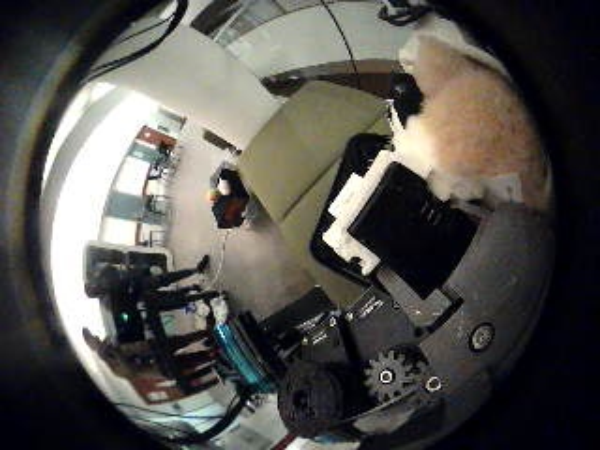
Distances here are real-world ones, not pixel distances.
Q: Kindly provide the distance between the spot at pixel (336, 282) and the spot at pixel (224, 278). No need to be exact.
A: 148 cm
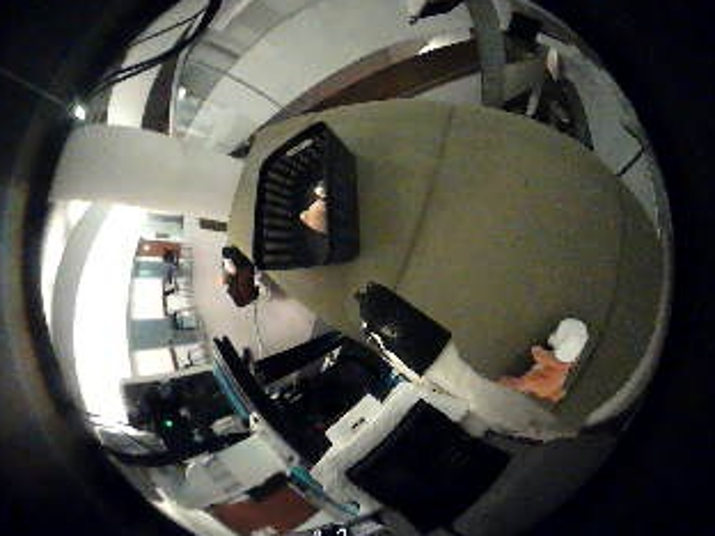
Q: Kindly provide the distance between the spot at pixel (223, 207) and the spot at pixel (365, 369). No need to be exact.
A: 135 cm
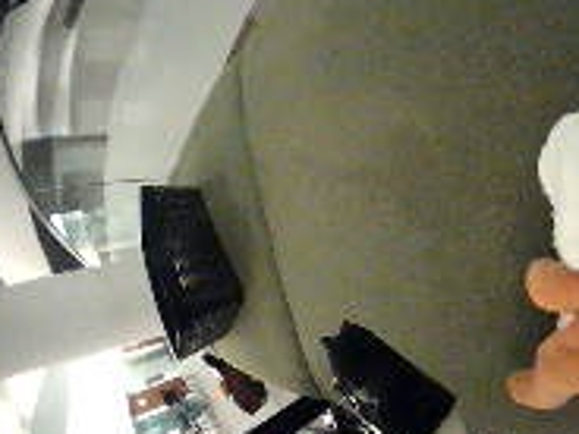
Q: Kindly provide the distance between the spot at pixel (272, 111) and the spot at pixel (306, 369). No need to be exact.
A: 42 cm
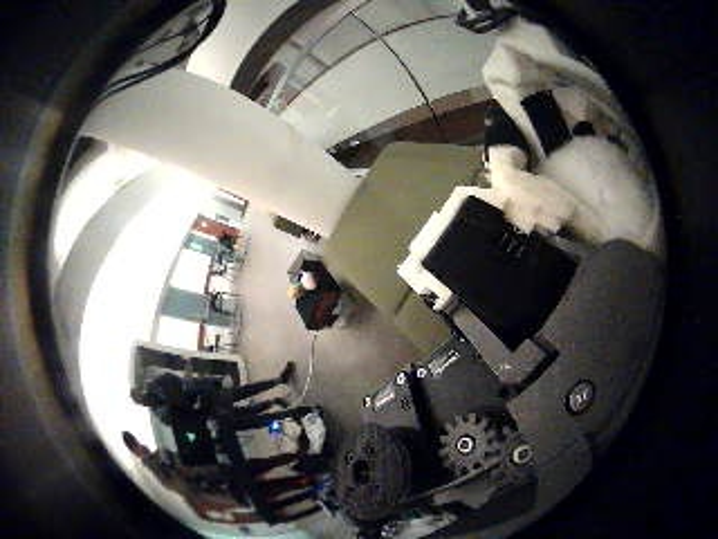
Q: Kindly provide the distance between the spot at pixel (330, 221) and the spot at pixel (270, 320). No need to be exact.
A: 200 cm
